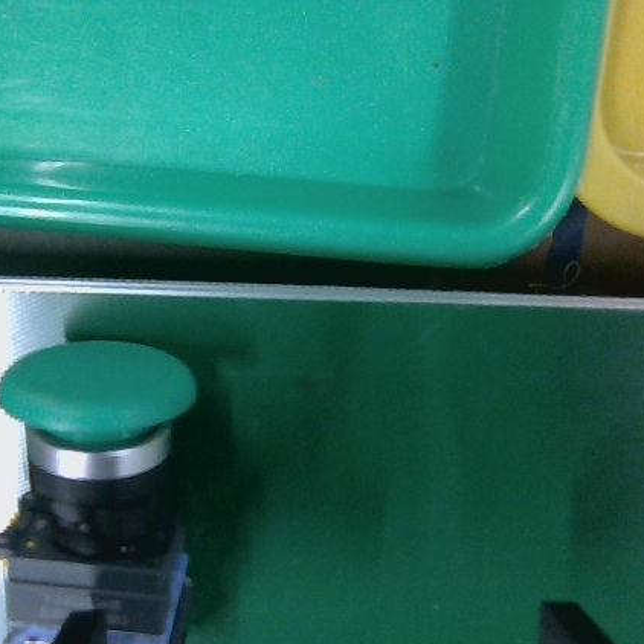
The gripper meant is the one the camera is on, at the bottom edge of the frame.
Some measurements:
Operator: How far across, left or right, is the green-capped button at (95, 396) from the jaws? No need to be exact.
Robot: 4 cm left
